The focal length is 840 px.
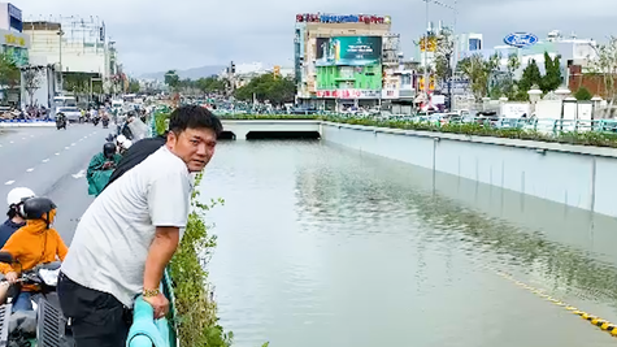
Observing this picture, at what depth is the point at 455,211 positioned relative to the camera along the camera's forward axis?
26.5 metres

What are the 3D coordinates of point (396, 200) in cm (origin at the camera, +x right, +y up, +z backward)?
(308, -95, -2908)

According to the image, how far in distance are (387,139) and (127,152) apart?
1728 inches

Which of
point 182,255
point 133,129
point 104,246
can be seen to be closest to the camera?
point 104,246

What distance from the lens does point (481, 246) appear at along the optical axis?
794 inches

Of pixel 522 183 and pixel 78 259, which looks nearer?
pixel 78 259

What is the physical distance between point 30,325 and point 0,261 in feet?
4.07

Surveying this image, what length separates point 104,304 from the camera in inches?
167

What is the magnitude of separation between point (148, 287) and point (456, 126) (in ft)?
114

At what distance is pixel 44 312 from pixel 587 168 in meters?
22.9

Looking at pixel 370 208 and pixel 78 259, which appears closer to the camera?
pixel 78 259

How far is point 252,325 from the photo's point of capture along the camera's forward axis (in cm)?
1235

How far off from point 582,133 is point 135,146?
22.4 metres

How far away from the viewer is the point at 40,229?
21.3ft

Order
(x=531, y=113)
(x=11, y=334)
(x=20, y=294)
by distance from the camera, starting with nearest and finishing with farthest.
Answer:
(x=11, y=334), (x=20, y=294), (x=531, y=113)

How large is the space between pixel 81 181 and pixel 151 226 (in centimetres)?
2154

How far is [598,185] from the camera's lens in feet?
82.4

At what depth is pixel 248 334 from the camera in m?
11.9

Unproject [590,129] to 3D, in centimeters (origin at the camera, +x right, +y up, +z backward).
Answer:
(938, 148, -2744)

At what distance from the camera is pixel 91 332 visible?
168 inches

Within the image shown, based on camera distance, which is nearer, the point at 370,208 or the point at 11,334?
the point at 11,334

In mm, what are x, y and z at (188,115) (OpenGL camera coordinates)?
(-615, 300, -4404)

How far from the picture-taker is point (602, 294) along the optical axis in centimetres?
1520
